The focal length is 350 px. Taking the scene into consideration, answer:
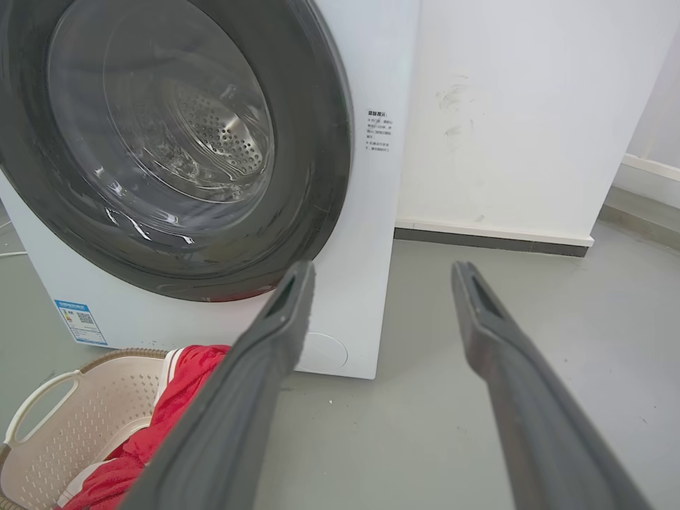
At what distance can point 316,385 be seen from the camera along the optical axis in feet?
2.298

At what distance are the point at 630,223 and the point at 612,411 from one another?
3.226 ft

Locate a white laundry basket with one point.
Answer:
(46, 411)

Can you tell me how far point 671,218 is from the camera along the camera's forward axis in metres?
1.234

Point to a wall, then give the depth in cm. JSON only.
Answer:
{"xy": [528, 106], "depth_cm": 88.3}

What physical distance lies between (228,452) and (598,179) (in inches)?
47.85

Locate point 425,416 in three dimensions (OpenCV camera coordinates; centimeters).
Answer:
(15.8, 30.3, 64.2)

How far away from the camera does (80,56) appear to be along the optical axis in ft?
1.503

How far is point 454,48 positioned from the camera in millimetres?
842

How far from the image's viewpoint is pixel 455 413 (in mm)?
646

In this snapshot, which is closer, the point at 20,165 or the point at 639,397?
the point at 20,165

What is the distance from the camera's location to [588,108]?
2.820 feet

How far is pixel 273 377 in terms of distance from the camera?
0.083 meters

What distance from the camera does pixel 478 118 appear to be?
0.922 meters

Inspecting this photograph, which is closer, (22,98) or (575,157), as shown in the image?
(22,98)

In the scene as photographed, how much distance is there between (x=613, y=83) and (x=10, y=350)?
1536mm

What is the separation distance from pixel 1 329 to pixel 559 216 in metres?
1.489

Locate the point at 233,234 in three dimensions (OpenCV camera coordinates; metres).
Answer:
(-0.145, -0.028, 0.493)

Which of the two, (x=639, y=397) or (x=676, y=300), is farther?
(x=676, y=300)

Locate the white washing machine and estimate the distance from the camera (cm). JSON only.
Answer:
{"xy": [379, 233], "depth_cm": 48.8}
